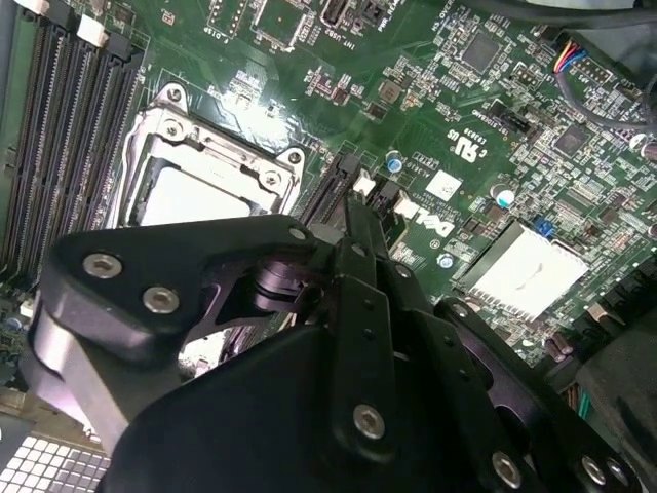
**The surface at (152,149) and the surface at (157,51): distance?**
3.9 centimeters

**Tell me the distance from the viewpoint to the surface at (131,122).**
17.2 centimeters

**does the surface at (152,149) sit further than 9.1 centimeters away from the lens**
Yes

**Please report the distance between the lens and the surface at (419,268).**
21.4 centimeters

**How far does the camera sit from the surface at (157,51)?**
15.9 centimeters

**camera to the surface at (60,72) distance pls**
16.2 centimeters

